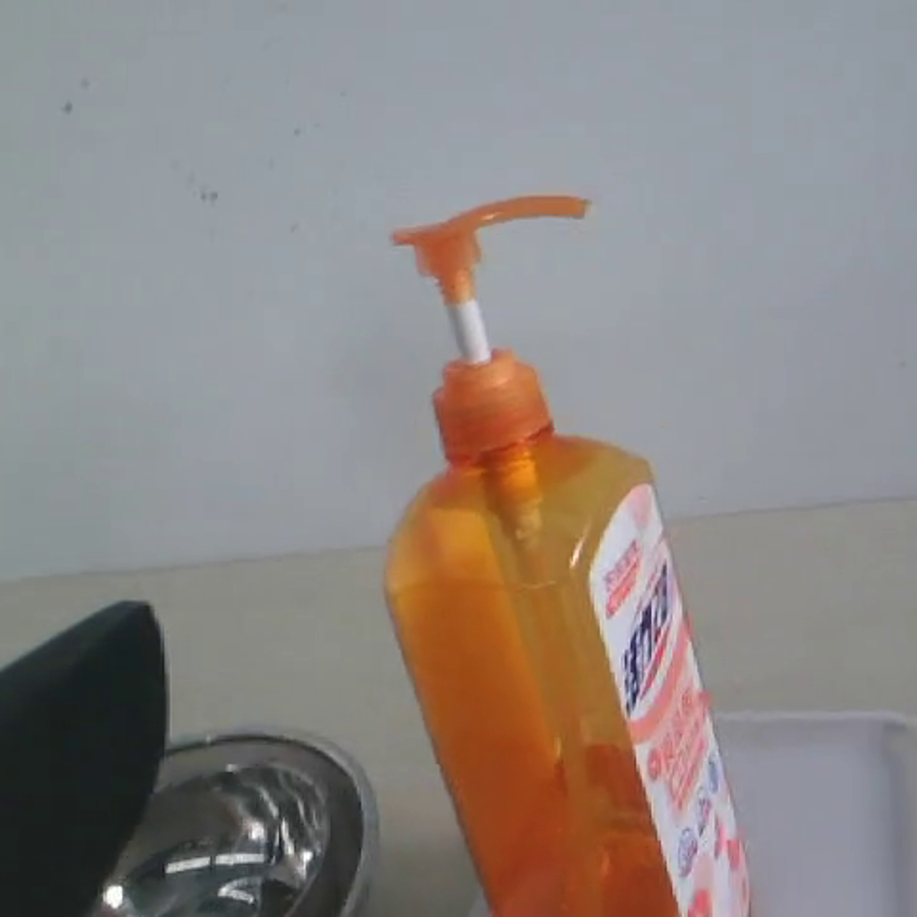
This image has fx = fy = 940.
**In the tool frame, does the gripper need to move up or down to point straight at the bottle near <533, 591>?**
Shift down.

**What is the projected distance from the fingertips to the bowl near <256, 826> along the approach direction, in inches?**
That'd be 9.4 in.

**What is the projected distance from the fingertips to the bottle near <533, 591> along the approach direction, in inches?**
That'd be 5.4 in.

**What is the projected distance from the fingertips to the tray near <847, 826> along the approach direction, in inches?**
That'd be 8.3 in.

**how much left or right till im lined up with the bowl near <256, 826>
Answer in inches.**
It's 5.4 in left.

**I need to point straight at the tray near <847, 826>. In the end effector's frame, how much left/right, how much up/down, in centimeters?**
The gripper should go 12.1 cm right and 22.9 cm down.

